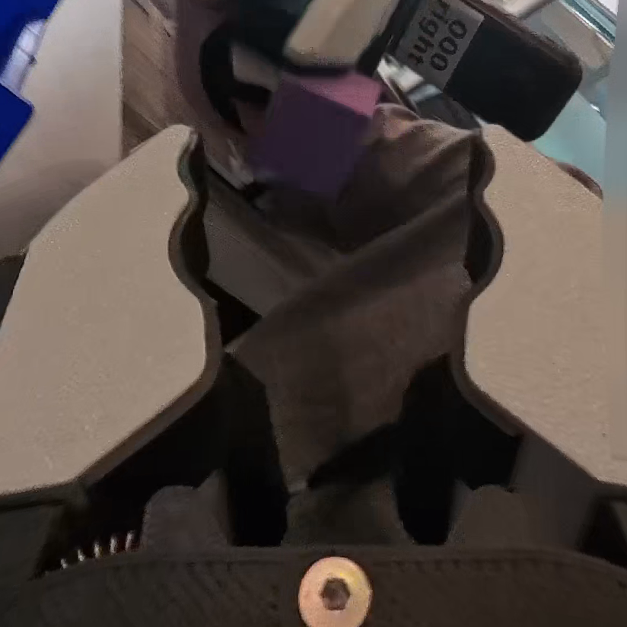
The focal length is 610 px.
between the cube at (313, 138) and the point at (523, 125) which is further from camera The point at (523, 125).
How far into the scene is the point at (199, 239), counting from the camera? 10.5 cm.
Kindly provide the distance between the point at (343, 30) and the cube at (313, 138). 2.9 cm.
